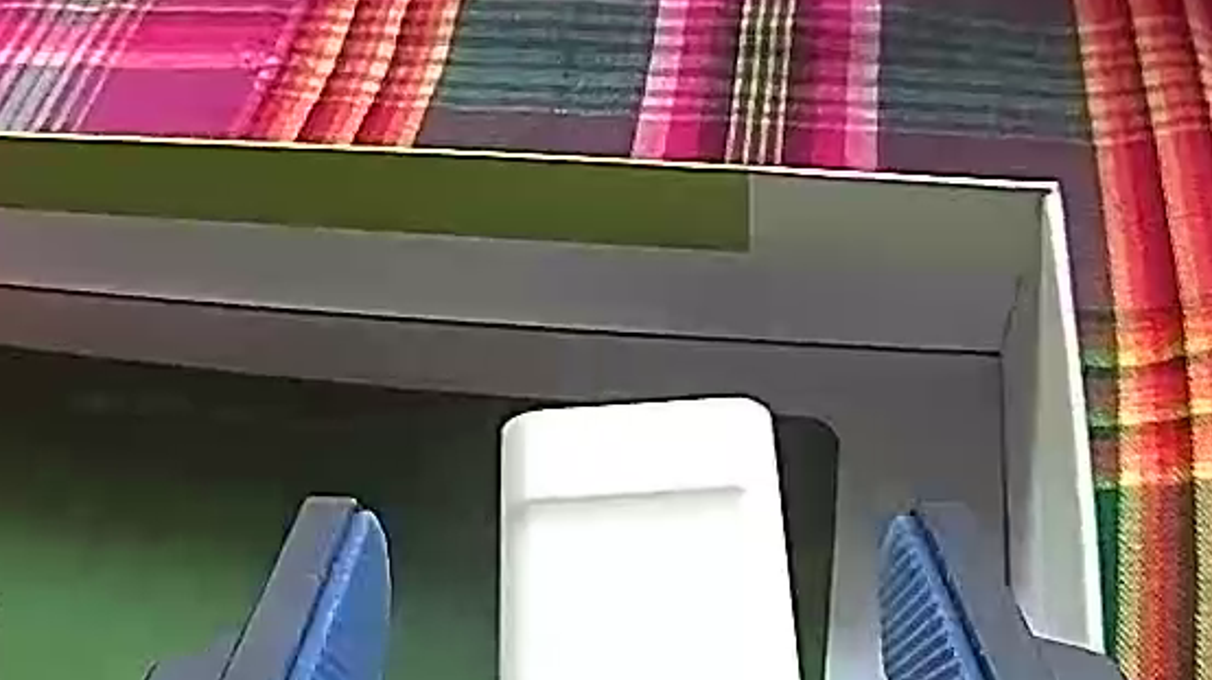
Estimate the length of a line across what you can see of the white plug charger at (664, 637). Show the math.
Physical span ≈ 3.2 cm
Endpoints: (499, 646), (796, 630)
Span in pixels = sqrt((796 - 499)^2 + (646 - 630)^2) = 297 px
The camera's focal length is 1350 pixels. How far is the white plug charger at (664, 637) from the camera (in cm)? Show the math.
Depth = focal length * physical span / span in pixels = 1350 * 3.2 / 297 = 14.5 cm
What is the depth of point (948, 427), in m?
0.175
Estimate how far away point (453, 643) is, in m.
0.160
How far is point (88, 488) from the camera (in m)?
0.178
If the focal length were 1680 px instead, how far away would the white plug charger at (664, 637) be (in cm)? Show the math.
Depth = focal length * physical span / span in pixels = 1680 * 3.2 / 297 = 18.1 cm
